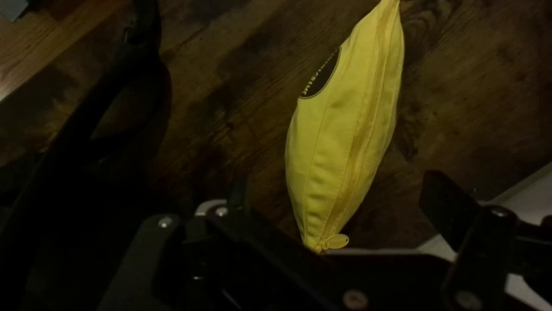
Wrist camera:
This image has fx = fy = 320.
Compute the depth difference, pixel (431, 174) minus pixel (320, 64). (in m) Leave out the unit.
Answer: -0.132
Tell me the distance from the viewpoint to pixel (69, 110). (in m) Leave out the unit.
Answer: 0.281
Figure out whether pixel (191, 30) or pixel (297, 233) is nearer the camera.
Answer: pixel (191, 30)
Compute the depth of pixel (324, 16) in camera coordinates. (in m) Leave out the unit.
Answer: 0.274
